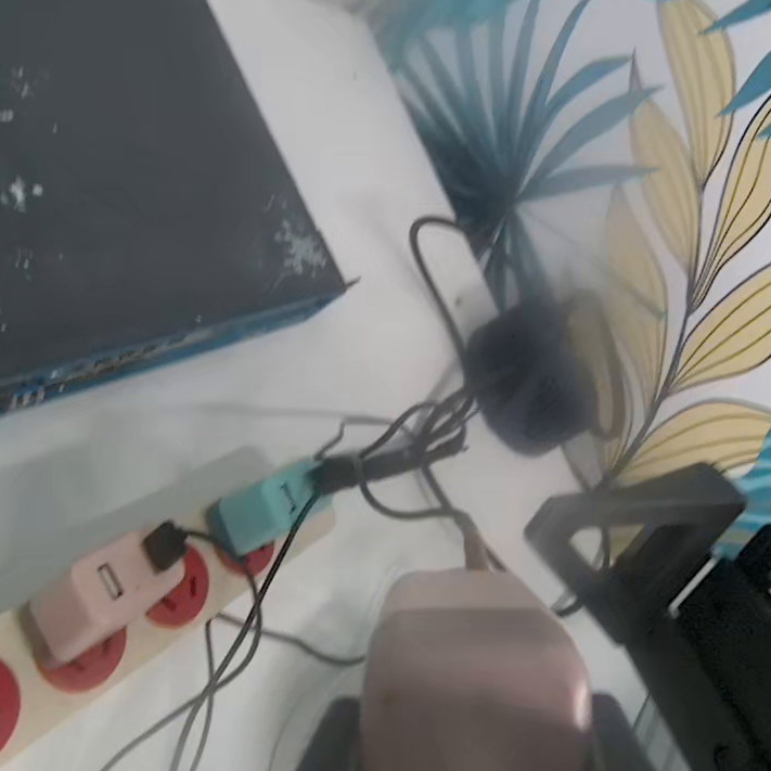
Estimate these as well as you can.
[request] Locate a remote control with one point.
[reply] The camera can't see the remote control from here.
[request] Give a pixel on a pink plug, and its distance along the optical axis in cm.
[reply] (84, 600), 25.4 centimeters
[request] Is a teal plug visible? Answer yes or no.
[reply] yes
